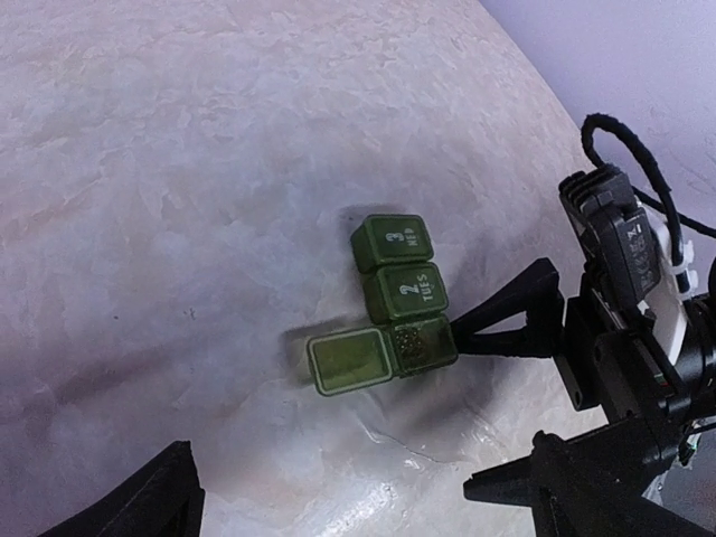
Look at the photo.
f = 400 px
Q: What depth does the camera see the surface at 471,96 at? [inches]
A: I'd say 14.2 in.
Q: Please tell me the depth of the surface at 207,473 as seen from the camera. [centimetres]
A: The depth is 15.1 cm.
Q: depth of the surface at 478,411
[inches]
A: The depth is 9.1 in.
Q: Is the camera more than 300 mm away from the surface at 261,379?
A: nope
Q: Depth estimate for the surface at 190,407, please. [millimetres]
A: I'd say 159 mm.
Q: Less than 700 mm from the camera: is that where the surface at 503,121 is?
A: yep
